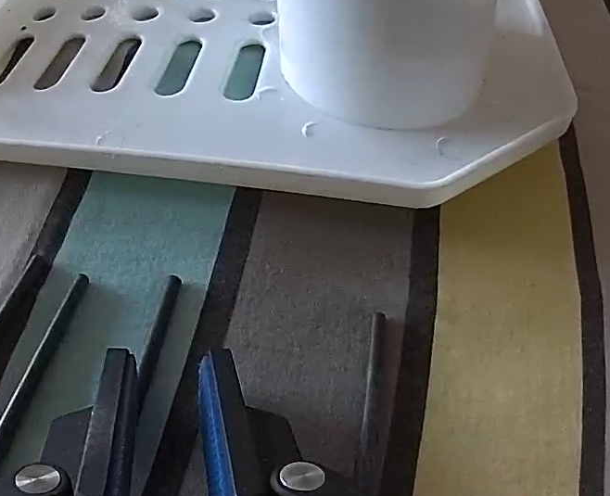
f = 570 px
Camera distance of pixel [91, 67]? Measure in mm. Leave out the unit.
162
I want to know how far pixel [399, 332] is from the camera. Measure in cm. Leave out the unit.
12.7
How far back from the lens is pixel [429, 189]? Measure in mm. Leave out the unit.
126
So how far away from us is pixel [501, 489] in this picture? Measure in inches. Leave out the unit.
4.3
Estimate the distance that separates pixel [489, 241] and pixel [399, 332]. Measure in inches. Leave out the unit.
1.4
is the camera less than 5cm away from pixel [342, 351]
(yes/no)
No.
